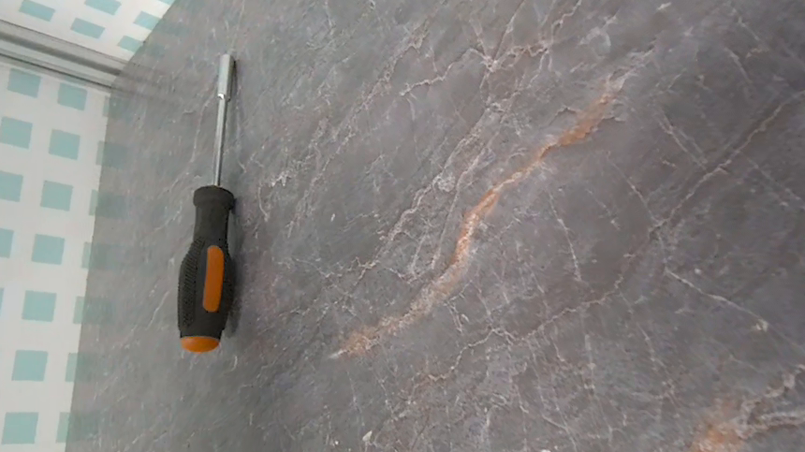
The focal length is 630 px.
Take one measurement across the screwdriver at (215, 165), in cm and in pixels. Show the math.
Actual size ≈ 20.4 cm
Edges: (200, 352), (225, 54)
Apparent size = √((225 - 200)² + (352 - 54)²) = 299 px
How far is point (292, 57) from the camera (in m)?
0.391
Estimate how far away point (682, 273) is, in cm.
17.7
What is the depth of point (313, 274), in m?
0.330
